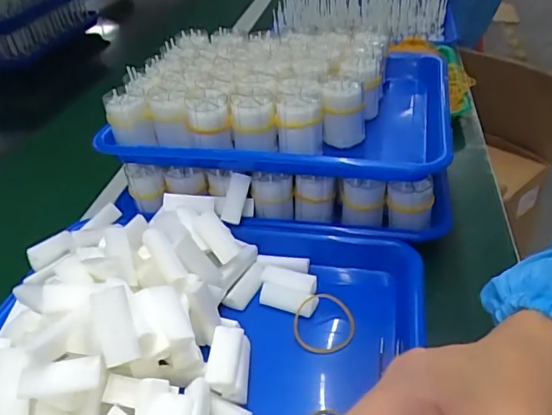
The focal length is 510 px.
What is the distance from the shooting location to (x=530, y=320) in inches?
10.41

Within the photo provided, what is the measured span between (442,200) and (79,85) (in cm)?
86.3

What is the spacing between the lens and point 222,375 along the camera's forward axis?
1.118ft

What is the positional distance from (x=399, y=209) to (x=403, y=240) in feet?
0.092

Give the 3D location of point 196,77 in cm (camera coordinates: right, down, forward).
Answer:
(-7.5, -12.4, 48.7)

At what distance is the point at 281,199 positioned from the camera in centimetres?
47.9

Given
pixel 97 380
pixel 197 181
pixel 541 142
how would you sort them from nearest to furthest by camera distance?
pixel 97 380 → pixel 197 181 → pixel 541 142

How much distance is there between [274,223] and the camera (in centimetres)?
46.8

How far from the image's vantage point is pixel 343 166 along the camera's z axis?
428mm

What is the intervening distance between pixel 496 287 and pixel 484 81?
57.8 centimetres

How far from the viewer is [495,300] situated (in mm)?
303

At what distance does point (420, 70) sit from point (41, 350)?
18.76 inches

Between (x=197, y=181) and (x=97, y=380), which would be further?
(x=197, y=181)

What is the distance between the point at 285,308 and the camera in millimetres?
421

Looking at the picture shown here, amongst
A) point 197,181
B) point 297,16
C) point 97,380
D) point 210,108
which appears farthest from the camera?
point 297,16

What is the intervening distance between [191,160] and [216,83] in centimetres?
7.6

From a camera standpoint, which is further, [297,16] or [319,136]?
[297,16]

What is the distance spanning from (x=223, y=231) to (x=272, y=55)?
0.203m

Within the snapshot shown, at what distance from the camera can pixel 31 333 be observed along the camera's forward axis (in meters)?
0.334

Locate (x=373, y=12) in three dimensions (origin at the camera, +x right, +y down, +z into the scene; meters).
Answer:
(0.177, -0.354, 0.930)

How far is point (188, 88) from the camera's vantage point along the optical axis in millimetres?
467

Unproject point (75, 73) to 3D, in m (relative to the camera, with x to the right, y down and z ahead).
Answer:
(-0.414, -0.276, 1.053)

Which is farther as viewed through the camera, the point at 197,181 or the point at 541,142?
the point at 541,142
